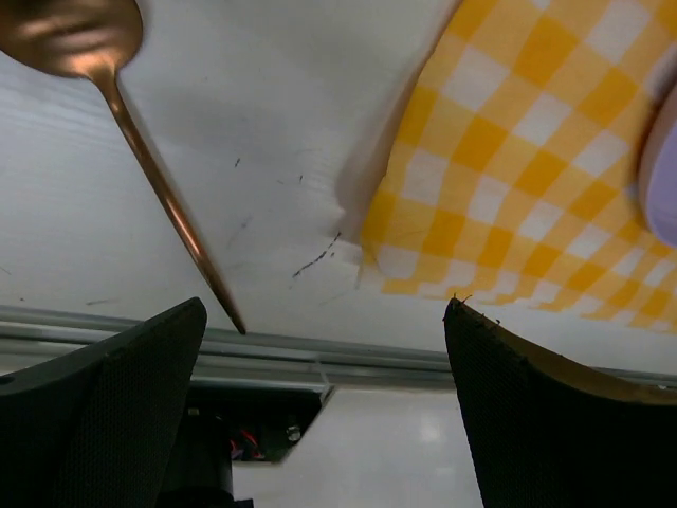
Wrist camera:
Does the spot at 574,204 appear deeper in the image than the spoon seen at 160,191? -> Yes.
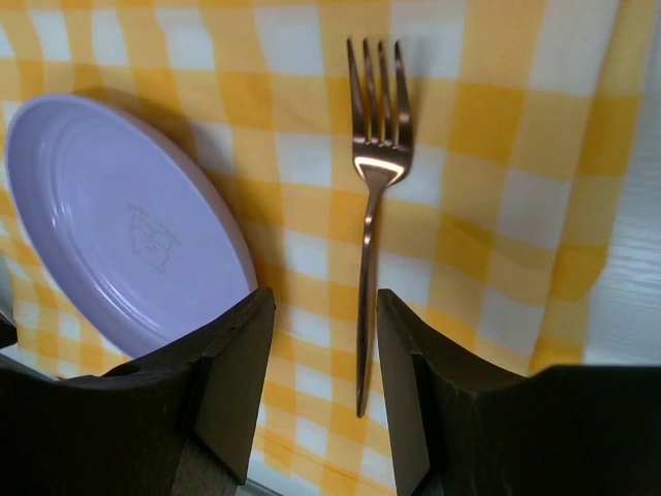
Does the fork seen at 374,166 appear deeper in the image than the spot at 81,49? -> No.
